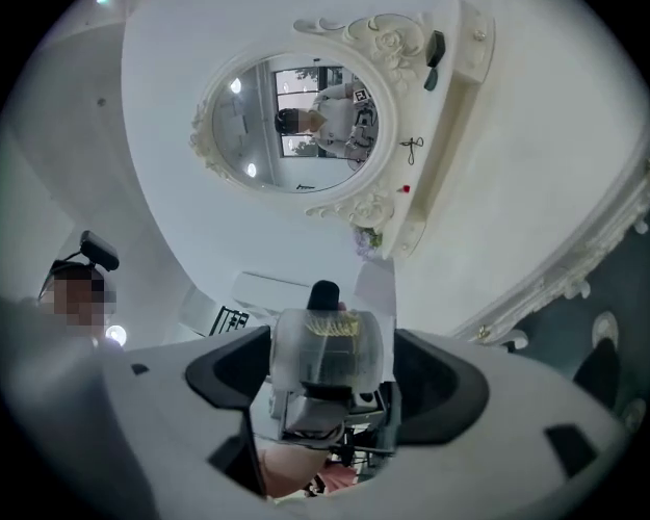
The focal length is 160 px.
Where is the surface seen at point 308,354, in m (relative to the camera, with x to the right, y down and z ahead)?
(-0.011, 0.061, 0.094)

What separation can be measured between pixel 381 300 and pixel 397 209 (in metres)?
0.726

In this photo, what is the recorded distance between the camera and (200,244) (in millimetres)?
1098

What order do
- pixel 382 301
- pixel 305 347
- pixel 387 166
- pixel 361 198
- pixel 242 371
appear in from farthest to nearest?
pixel 382 301 > pixel 361 198 > pixel 387 166 > pixel 305 347 > pixel 242 371

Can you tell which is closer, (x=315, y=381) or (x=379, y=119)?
(x=315, y=381)

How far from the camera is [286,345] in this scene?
0.097m

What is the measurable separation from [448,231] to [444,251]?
4.8cm

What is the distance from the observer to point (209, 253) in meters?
1.172

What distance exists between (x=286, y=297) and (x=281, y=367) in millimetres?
1177

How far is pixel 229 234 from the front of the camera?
0.906 metres

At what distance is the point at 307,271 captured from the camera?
1.061 meters

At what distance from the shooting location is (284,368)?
92mm

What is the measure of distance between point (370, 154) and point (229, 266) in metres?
1.377

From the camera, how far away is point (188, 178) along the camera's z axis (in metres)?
0.595

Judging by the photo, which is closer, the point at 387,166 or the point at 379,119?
the point at 379,119

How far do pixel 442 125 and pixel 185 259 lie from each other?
2236 millimetres

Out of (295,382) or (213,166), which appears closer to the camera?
(295,382)

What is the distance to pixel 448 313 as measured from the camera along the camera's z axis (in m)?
0.270

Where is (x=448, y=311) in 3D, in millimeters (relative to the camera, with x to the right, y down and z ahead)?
(258, 110, 270)

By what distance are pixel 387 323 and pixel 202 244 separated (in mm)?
1565

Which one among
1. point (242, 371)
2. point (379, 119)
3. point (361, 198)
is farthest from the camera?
point (361, 198)

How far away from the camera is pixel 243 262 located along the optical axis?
1.159m

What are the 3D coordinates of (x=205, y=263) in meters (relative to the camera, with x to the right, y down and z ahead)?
(-1.203, 0.044, 1.369)
